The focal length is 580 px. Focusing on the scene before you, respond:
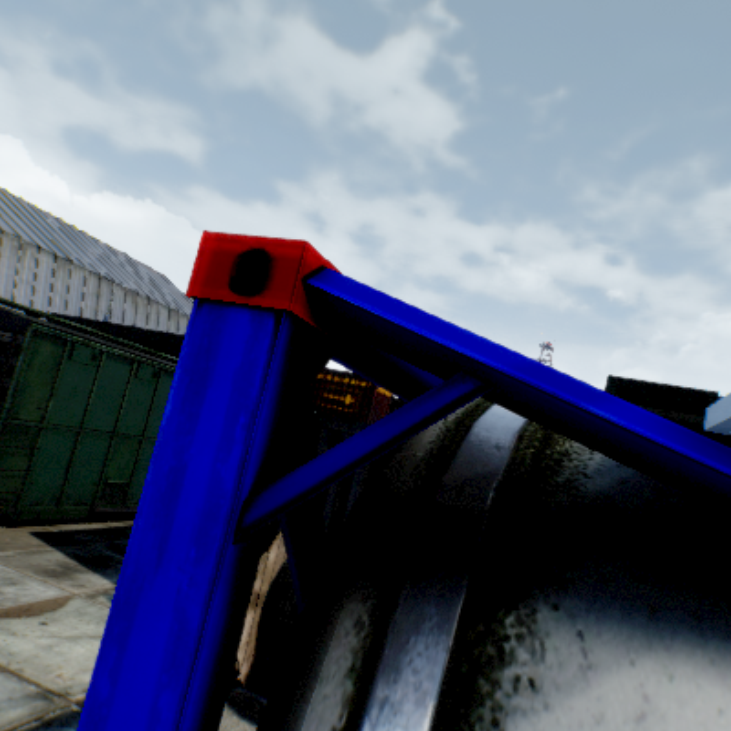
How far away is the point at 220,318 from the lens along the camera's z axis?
1080 mm

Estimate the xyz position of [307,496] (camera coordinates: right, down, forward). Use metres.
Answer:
(-0.10, 0.23, 1.01)

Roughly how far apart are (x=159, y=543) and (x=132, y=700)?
0.26 metres

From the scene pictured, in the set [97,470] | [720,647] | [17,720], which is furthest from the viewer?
[97,470]

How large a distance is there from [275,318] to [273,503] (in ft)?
1.06

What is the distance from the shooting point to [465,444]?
4.72ft

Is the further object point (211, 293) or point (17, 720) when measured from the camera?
point (17, 720)

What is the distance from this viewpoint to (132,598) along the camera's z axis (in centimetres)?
102

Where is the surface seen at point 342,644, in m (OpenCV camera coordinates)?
(-0.04, 0.52, 1.08)

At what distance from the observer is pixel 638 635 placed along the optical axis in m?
1.00

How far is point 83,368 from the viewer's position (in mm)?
10985

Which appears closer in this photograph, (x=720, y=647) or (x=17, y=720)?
(x=720, y=647)

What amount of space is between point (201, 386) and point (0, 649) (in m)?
6.32

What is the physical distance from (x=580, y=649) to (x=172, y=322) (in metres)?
57.6

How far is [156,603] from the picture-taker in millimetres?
1002

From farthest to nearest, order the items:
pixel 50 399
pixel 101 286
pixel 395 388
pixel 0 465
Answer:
pixel 101 286
pixel 50 399
pixel 0 465
pixel 395 388

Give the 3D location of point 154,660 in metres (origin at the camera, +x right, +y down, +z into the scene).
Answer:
(-0.35, 0.50, 0.98)

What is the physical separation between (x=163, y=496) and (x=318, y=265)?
0.50 meters

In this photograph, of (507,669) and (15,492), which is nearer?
(507,669)

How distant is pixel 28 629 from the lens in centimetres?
631

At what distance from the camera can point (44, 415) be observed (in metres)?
10.3

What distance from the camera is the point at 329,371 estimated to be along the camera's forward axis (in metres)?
28.1

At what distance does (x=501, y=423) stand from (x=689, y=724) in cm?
80
